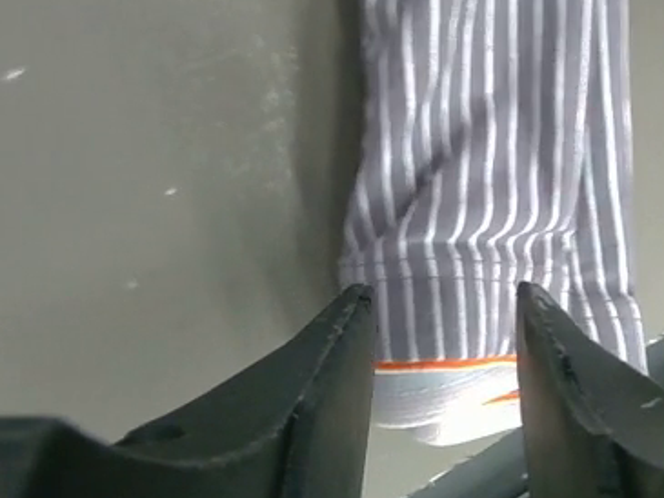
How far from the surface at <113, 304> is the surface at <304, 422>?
Approx. 10.0 cm
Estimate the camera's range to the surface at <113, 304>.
Approx. 17.3 cm
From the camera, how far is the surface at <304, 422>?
Approx. 8.4 cm
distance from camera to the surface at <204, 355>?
Approx. 18.3 cm
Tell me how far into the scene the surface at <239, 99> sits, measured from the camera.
Approx. 17.5 cm
